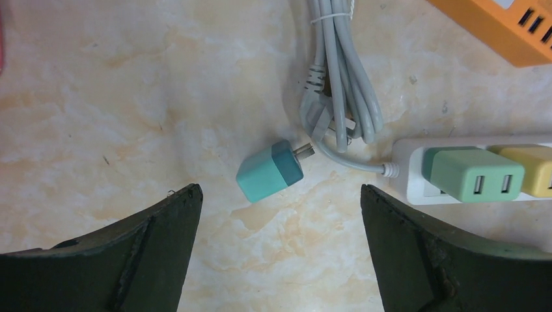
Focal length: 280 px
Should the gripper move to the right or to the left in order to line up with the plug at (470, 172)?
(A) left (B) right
(B)
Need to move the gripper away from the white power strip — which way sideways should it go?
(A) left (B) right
(A)
